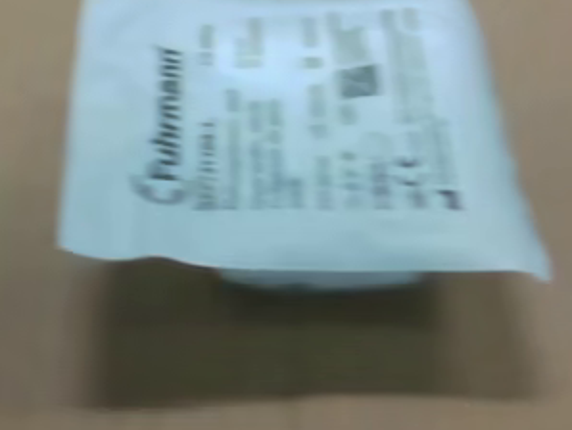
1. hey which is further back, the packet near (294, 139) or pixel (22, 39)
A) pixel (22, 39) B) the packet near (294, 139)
A) pixel (22, 39)
